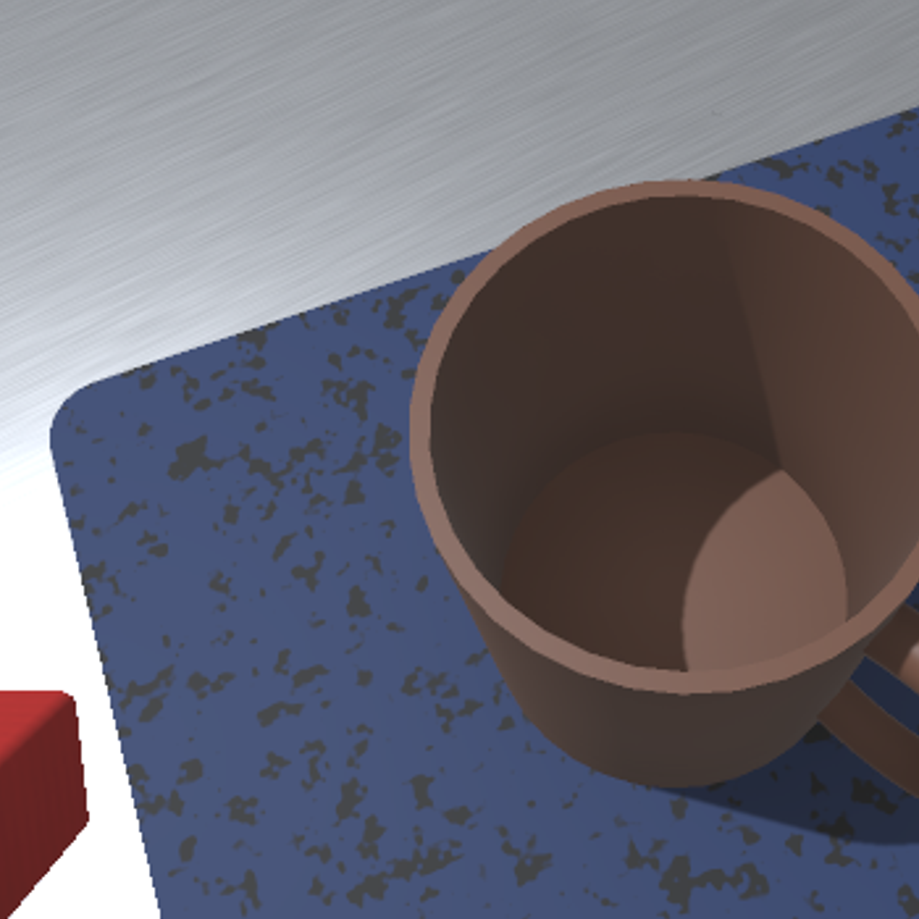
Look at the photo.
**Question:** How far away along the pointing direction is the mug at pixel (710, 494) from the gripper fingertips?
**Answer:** 16.8 centimetres

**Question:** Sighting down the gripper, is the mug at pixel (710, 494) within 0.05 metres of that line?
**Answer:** yes

